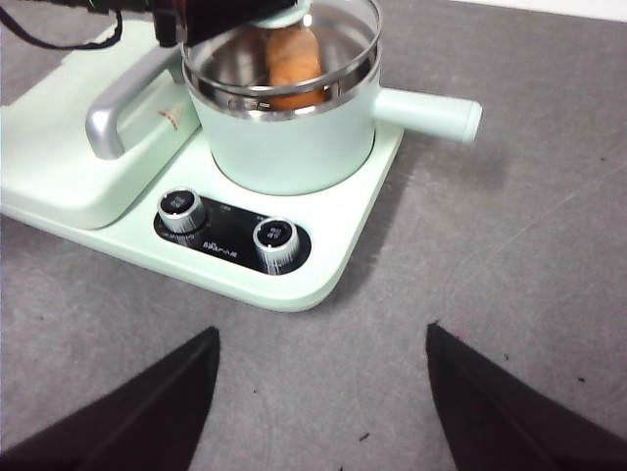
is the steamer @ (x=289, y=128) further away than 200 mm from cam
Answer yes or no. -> Yes.
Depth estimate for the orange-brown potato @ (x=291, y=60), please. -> Roughly 344 mm.
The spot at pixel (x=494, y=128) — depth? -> Roughly 491 mm.
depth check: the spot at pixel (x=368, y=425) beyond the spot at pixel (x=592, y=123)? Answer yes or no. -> No.
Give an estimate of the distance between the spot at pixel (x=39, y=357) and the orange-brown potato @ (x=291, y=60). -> Roughly 312 mm.
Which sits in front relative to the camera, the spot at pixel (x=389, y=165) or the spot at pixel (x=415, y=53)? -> The spot at pixel (x=389, y=165).
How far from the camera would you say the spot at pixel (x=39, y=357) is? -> Roughly 359 mm.
